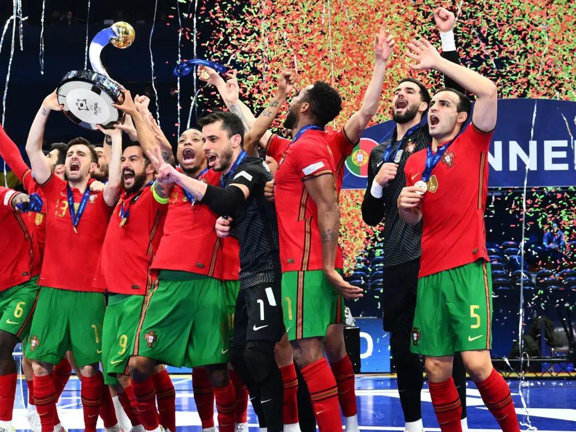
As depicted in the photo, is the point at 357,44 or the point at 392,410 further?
the point at 357,44

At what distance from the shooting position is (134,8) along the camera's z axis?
2548cm

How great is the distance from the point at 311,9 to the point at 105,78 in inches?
679

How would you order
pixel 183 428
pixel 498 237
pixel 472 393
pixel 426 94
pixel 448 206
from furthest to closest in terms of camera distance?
1. pixel 498 237
2. pixel 472 393
3. pixel 183 428
4. pixel 426 94
5. pixel 448 206

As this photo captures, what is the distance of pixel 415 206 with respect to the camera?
5.49 m

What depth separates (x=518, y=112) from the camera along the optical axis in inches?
420

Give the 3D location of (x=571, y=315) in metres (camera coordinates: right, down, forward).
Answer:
(4.70, 1.64, 16.68)

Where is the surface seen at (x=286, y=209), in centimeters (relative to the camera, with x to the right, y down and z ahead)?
(-1, -4, 571)

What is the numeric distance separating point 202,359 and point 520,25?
1974cm

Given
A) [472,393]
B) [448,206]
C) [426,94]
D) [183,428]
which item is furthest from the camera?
[472,393]

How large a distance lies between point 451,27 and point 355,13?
17633mm

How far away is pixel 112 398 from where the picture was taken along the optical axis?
7.29 m

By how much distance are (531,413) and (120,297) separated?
497 centimetres

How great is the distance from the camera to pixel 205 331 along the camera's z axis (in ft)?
19.6

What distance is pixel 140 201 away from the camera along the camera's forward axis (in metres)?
6.41

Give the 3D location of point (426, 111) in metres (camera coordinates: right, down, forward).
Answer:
(0.89, -0.67, 6.36)

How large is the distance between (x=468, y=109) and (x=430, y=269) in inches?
40.0

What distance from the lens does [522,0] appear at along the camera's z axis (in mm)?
24028

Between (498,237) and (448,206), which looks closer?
(448,206)

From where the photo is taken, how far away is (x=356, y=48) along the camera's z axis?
22.9m

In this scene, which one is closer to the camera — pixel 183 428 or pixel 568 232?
pixel 183 428

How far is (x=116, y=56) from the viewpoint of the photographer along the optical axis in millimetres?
23744

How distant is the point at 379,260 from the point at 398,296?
488 inches
